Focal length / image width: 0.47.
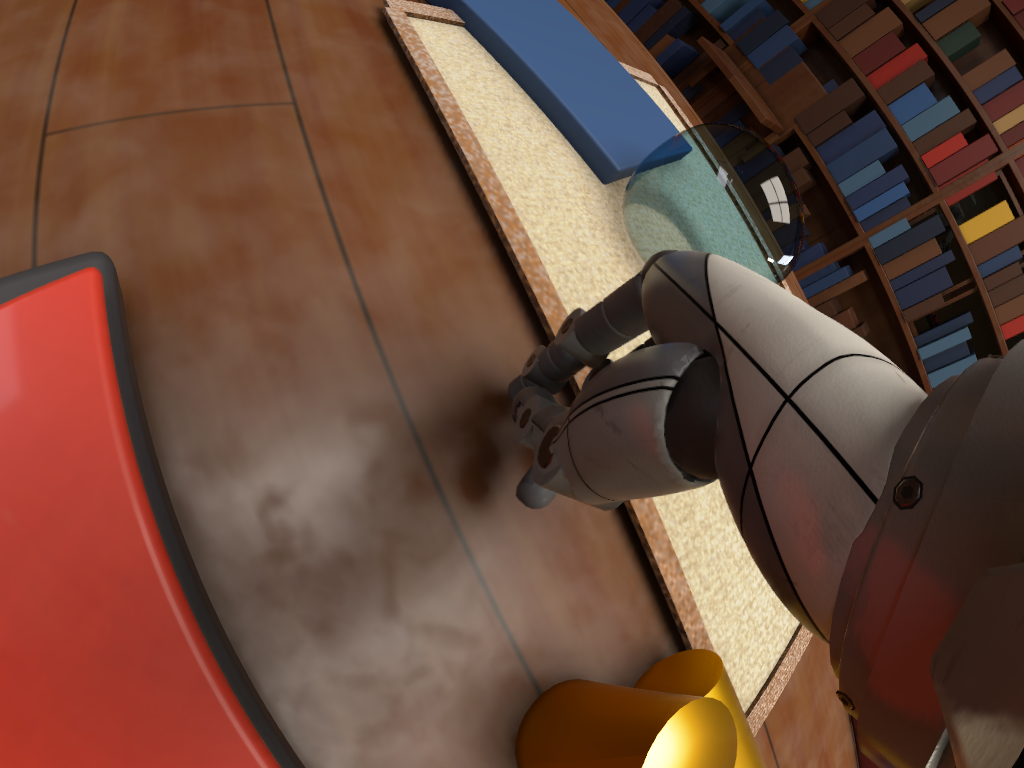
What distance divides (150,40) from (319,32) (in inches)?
4.50

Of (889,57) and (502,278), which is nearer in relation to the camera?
(502,278)

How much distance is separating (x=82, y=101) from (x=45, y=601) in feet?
0.767

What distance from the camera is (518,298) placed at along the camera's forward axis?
0.255 meters

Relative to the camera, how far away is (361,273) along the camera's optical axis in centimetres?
20.7

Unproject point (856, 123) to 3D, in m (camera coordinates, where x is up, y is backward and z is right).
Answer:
(1.144, -1.522, 1.513)

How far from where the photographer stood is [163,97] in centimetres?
17.2

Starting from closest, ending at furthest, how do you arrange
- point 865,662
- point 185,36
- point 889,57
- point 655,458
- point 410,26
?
point 865,662 → point 655,458 → point 185,36 → point 410,26 → point 889,57

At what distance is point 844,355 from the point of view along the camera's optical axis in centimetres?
6.2

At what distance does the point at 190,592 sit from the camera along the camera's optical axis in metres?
0.102

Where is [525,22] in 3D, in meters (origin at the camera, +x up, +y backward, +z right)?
(0.319, -0.343, 0.012)

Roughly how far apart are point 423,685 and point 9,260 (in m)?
0.240

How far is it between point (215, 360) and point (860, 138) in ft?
7.845

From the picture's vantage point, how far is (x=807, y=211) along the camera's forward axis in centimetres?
193.0

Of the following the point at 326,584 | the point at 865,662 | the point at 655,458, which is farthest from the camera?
the point at 326,584

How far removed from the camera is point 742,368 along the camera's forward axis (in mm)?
73

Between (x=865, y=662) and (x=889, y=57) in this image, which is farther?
(x=889, y=57)

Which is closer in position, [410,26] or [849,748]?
[410,26]

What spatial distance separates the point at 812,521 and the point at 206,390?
183 millimetres

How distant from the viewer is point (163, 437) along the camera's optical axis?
0.456 feet

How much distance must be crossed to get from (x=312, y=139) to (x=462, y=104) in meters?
0.109

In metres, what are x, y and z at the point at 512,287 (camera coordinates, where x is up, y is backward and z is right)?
(0.052, -0.255, 0.000)

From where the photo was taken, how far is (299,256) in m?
0.192
